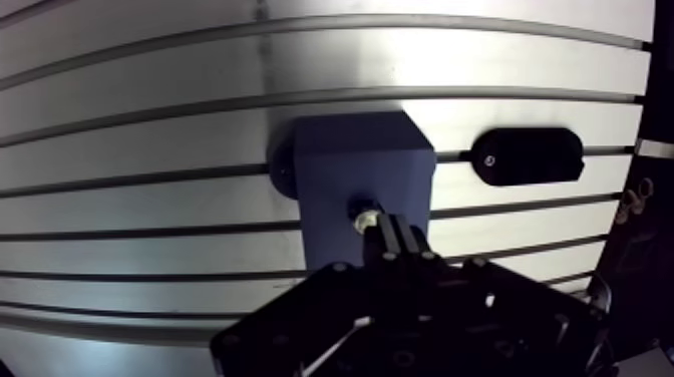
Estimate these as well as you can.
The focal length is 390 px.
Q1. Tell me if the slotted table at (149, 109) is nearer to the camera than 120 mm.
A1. No.

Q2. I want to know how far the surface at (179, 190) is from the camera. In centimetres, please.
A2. 28.1 cm.

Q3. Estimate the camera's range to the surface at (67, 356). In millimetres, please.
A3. 367 mm.

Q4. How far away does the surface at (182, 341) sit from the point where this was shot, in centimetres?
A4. 35.1 cm.

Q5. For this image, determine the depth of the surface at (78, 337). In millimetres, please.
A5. 350 mm.

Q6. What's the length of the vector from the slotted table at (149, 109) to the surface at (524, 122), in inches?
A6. 11.0 in.

